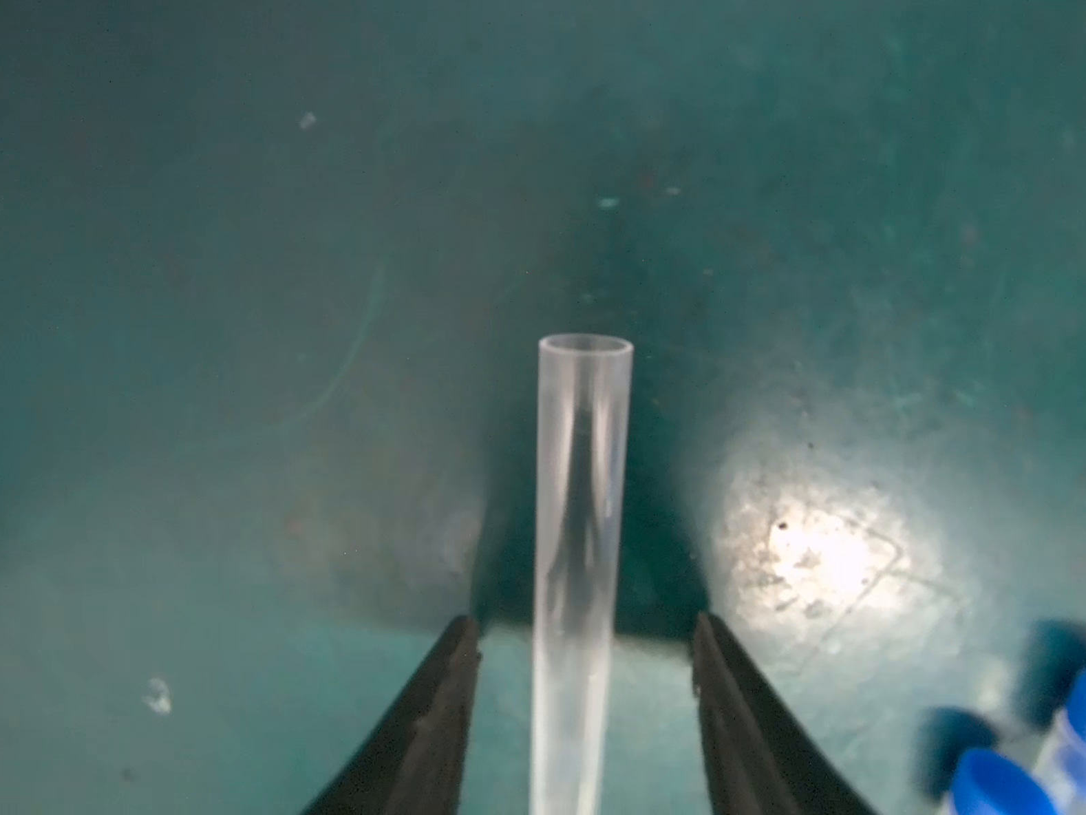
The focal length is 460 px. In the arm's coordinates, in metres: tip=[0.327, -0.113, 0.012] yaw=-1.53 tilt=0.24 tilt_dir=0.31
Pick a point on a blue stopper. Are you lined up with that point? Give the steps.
Blue stopper: at (994, 787)
Going straight down, the gripper lands at: (587, 652)
Offset right in the image ≈ 0.076 m
Offset up in the image ≈ -0.016 m
Image right, in the arm's axes = (cos(yaw), sin(yaw)) = (cos(-1.53), sin(-1.53)) = (0.041, -0.999)
Image up, in the arm's axes = (-sin(yaw), cos(yaw)) = (0.999, 0.041)
Move = offset right * image right + offset up * image up = 0.076 * (0.041, -0.999) + (-0.016) * (0.999, 0.041) = (-0.013, -0.077) m
Target = tip + move = (0.327, -0.113) + (-0.013, -0.077) = (0.314, -0.190) m
Distance to move = sqrt((-0.013)^2 + (-0.077)^2) = 0.078 m
Lined up (within 0.02 m)? 0.078 >= 0.02, so no
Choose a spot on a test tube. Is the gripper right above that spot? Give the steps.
Test tube: at (586, 365)
Going straight down, the gripper lands at: (587, 652)
Offset right in the image ≈ 0.001 m
Offset up in the image ≈ 0.058 m
Image right, in the arm's axes = (cos(yaw), sin(yaw)) = (cos(-1.53), sin(-1.53)) = (0.041, -0.999)
Image up, in the arm's axes = (-sin(yaw), cos(yaw)) = (0.999, 0.041)
Move = offset right * image right + offset up * image up = 0.001 * (0.041, -0.999) + 0.058 * (0.999, 0.041) = (0.058, 0.001) m
Target = tip + move = (0.327, -0.113) + (0.058, 0.001) = (0.385, -0.112) m
Distance to move = sqrt(0.058^2 + 0.001^2) = 0.058 m
Lined up (within 0.02 m)? 0.058 >= 0.02, so no
